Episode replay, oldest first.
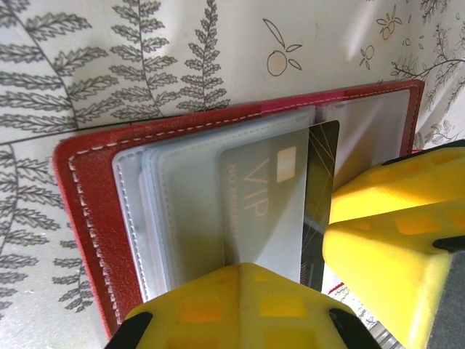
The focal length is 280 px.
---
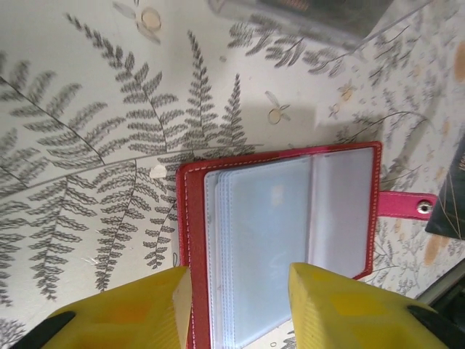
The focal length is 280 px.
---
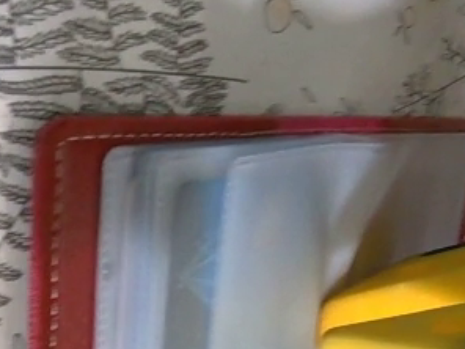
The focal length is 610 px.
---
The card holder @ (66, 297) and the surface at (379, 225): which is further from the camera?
the surface at (379, 225)

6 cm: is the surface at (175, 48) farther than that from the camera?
yep

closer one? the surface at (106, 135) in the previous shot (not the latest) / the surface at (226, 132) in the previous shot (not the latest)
the surface at (106, 135) in the previous shot (not the latest)

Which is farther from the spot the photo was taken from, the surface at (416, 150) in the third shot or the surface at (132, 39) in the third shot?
the surface at (416, 150) in the third shot

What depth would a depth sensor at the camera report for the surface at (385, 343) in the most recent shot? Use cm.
approximately 12.3 cm

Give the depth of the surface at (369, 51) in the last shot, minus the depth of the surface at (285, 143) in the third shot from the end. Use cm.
6.9 cm

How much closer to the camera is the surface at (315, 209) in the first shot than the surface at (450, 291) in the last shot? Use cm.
3.9 cm

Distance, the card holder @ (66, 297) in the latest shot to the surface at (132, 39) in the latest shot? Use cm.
approximately 4.7 cm

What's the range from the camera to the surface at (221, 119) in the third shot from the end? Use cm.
approximately 8.3 cm

